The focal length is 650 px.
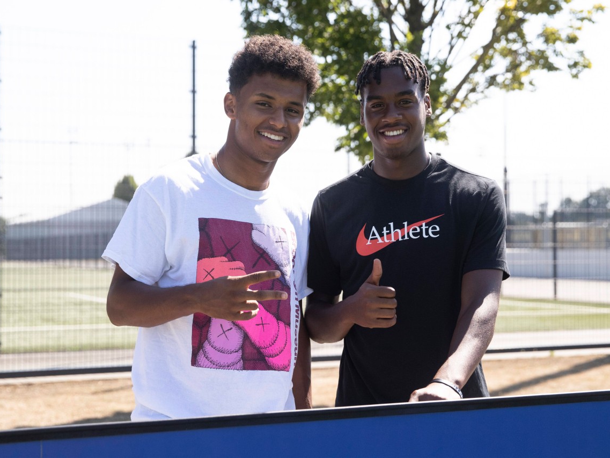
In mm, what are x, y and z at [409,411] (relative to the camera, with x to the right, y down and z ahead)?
(205, 357, 1270)

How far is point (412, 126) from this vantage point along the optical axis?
7.20 ft

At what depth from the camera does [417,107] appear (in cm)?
222

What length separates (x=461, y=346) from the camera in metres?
1.87

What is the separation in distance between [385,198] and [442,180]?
205 millimetres

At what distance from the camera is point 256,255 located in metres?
2.04

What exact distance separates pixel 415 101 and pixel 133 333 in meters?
7.34

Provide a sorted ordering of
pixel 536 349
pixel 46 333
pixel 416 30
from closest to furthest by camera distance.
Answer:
pixel 416 30, pixel 536 349, pixel 46 333

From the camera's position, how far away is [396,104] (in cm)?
220

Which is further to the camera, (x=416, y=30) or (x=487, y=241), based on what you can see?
(x=416, y=30)

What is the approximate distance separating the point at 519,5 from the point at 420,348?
577 cm

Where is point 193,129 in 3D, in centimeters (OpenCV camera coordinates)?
(-126, -113, 738)

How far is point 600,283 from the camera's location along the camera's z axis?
10704mm

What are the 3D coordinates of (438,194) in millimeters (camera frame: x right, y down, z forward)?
(452, -116, 2192)

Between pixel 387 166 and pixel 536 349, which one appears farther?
pixel 536 349

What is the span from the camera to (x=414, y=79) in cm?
223

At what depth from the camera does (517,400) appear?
131cm

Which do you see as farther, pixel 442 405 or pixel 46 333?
pixel 46 333

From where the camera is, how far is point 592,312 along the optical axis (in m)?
13.7

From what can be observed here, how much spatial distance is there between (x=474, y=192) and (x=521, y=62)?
19.2 feet

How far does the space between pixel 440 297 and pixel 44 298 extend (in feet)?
26.2

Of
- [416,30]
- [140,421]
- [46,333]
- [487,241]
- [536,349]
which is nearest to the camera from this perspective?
[140,421]

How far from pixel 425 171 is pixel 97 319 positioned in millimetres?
12089
